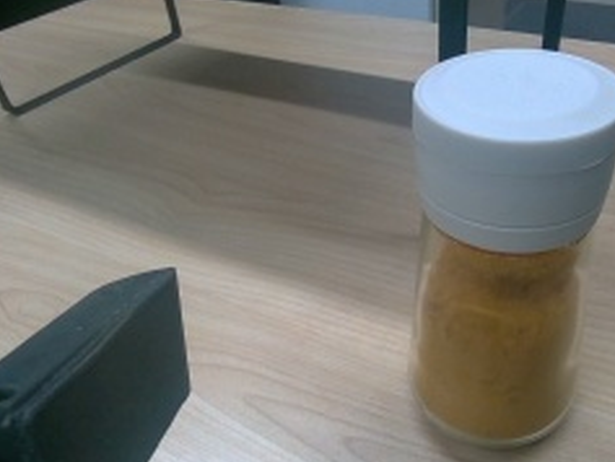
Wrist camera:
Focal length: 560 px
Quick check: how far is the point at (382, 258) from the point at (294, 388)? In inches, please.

about 4 in

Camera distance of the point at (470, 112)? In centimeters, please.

about 17 cm

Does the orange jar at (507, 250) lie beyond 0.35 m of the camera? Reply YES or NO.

NO

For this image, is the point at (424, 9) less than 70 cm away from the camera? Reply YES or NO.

NO

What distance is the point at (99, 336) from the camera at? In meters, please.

about 0.07 m

